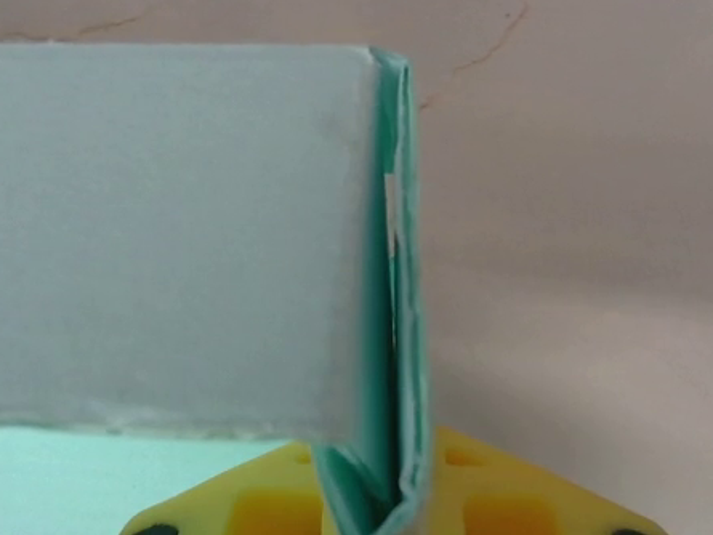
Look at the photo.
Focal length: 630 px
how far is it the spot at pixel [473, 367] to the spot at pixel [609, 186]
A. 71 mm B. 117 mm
A

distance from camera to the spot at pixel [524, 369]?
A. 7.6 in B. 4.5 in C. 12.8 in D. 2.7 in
A

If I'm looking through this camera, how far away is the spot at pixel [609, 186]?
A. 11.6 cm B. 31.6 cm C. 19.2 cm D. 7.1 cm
C

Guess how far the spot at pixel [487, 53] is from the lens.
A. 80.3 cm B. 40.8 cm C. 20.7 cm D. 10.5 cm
C

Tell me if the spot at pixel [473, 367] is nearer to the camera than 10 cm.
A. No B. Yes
A

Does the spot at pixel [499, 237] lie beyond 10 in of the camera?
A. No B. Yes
A

